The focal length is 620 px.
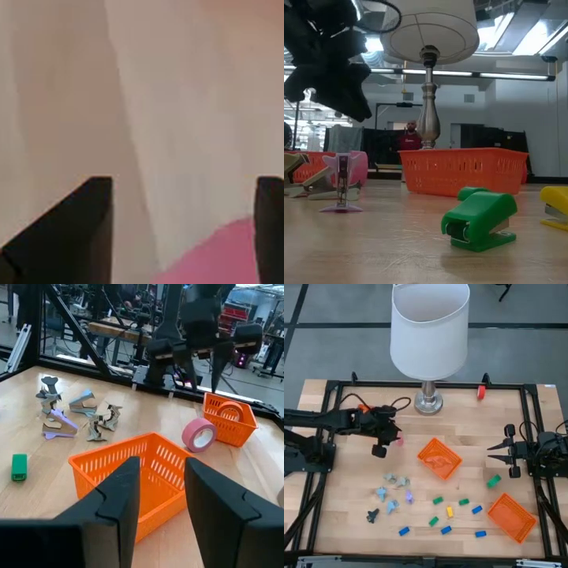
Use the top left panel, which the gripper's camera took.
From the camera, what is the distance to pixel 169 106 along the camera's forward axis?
24.3 cm

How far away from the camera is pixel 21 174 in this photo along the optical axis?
0.262 m

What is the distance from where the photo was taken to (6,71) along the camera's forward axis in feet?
0.906

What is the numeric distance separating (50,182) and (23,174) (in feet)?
0.045

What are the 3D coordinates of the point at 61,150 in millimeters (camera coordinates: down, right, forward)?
(3, -34, 257)

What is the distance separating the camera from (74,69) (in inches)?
10.34

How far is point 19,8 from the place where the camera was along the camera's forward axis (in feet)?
0.922

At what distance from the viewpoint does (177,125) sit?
240 millimetres

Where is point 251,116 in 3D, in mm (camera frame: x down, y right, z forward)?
(-10, 40, 230)

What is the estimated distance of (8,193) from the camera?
262 millimetres

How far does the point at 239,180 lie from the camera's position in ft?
0.743

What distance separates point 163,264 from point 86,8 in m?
0.115

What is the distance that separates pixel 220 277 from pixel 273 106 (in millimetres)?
84

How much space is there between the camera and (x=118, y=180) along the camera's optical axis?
0.244 metres

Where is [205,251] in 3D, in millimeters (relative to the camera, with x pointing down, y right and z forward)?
(29, 17, 169)
